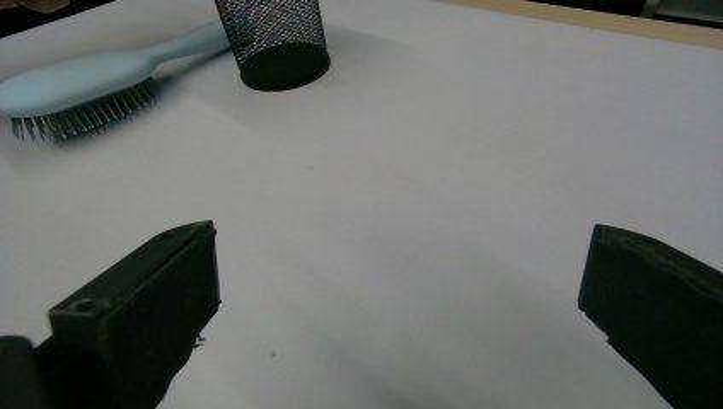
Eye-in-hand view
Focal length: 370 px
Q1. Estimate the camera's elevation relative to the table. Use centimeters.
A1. 15.6 cm

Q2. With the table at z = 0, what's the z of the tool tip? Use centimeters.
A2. 6.9 cm

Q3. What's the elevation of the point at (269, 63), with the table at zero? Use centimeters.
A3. 2.2 cm

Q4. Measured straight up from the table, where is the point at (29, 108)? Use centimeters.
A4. 3.7 cm

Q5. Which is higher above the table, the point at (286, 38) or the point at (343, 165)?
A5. The point at (286, 38)

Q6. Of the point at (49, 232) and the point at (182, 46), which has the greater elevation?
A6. The point at (182, 46)

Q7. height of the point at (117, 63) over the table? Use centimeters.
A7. 3.9 cm

